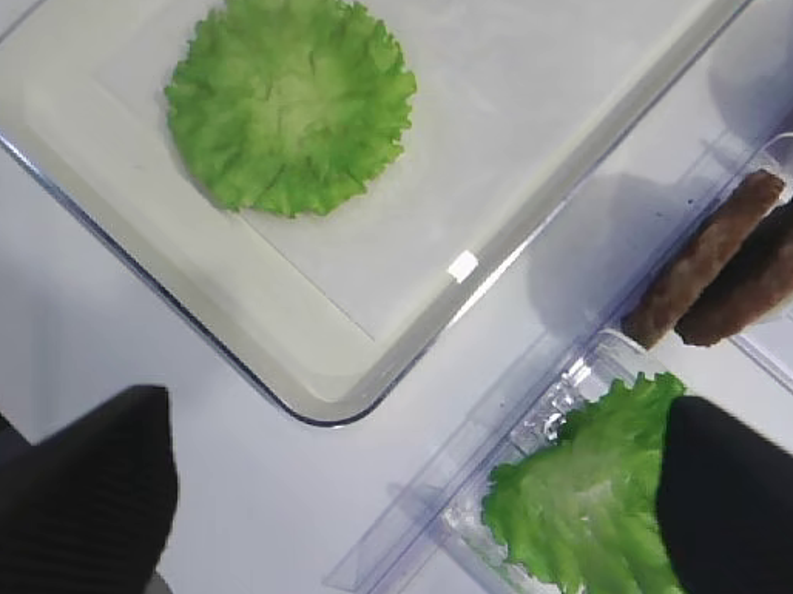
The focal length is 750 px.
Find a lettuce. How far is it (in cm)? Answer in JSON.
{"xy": [292, 88], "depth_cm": 36.2}
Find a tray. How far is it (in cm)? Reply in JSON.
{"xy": [539, 42], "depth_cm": 38.4}
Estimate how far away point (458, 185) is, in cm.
37.3
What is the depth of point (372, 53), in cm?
36.1
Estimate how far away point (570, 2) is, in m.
0.387
